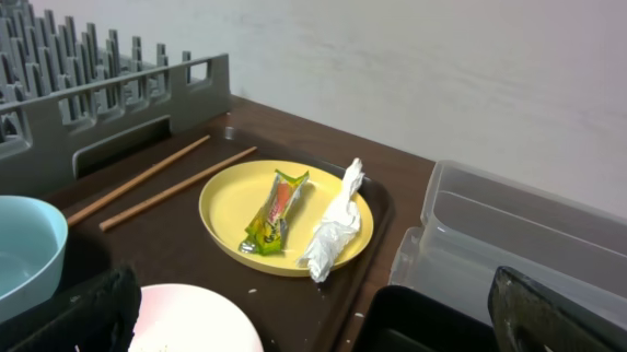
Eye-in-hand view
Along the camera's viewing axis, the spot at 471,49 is 520 millimetres out.
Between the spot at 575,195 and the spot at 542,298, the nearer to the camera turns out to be the spot at 542,298.
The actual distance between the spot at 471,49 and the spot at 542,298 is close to 527 millimetres.
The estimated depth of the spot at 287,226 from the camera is 376 millimetres.
